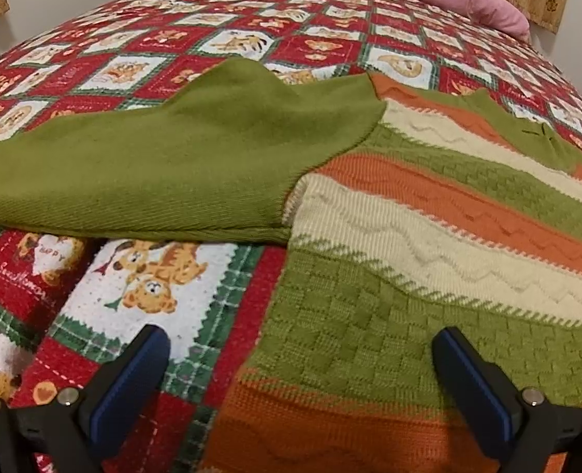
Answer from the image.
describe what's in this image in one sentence A green, orange and cream striped knit sweater lies on a bed covered with a red patchwork-style teddy bear print, with two dark gripper fingers at the bottom of the frame.
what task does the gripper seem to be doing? probably folding a sweater
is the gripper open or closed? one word open
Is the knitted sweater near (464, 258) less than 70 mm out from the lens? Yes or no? no
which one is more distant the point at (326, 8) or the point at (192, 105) the point at (326, 8)
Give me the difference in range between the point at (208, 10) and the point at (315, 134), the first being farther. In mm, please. about 245 mm
